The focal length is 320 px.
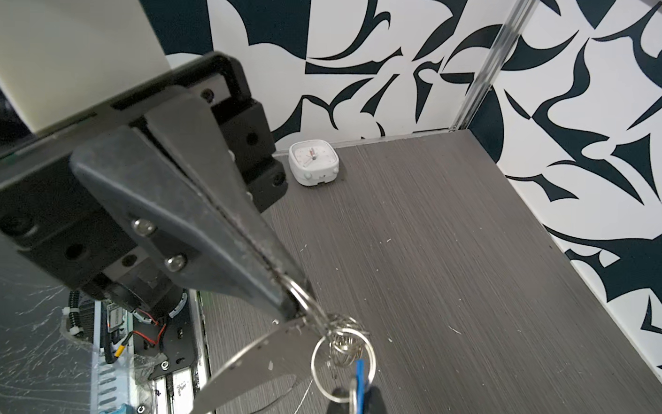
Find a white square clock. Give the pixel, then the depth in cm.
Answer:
(313, 163), 62.7 cm

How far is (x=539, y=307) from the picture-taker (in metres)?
0.556

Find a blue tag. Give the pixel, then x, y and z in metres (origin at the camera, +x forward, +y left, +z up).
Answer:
(360, 375), at (0.087, -0.009, -0.045)

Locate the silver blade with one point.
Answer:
(352, 402)

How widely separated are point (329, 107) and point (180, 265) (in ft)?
2.116

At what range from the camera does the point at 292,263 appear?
93 millimetres

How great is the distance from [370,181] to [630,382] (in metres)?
0.581

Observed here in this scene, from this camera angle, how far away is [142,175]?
101 millimetres

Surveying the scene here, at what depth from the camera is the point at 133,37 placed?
0.396 feet

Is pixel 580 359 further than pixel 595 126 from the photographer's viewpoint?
No

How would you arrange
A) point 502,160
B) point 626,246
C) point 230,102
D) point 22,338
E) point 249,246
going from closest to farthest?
point 249,246 → point 230,102 → point 22,338 → point 626,246 → point 502,160

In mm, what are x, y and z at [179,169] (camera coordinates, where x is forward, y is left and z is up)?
(106, 48, 11)

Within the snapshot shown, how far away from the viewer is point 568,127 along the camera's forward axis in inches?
24.88

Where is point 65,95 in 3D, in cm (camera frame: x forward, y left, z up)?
(11.6, 8.9, 3.5)

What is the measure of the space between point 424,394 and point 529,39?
723 mm

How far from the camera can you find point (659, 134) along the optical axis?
0.496m

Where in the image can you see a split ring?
[322,372]

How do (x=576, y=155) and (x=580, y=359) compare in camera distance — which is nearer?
(x=580, y=359)

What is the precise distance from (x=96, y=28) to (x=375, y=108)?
707 mm

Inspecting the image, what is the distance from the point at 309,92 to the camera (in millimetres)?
683

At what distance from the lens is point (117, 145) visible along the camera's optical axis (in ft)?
0.342
